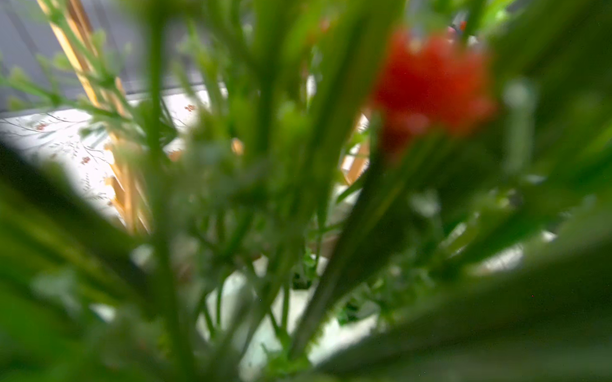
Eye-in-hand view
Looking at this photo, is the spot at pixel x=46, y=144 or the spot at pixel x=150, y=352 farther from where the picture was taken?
The spot at pixel x=46, y=144, it's more distant.

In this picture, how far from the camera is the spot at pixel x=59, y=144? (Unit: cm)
Estimated at 40.9 centimeters.

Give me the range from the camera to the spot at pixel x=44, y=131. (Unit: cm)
41.7 centimeters from the camera.

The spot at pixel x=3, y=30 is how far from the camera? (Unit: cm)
I'd estimate 37.5 centimeters.

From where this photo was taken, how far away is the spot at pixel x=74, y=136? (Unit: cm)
Somewhere near 42.3 centimeters.

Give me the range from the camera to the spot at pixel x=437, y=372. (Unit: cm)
4.8 centimeters.

